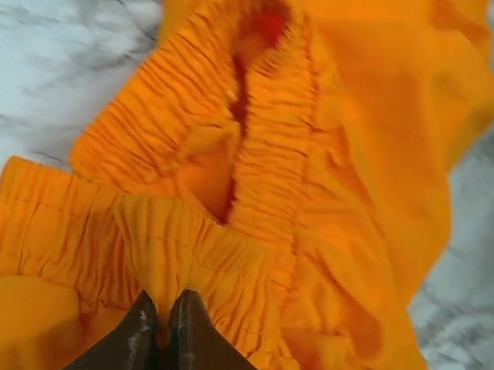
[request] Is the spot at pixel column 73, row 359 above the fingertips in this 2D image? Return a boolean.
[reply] False.
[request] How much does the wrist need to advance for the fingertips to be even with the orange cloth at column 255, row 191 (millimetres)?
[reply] ~72 millimetres.
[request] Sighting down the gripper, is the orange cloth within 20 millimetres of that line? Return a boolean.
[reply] False
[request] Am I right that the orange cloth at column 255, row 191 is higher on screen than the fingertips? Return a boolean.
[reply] True.
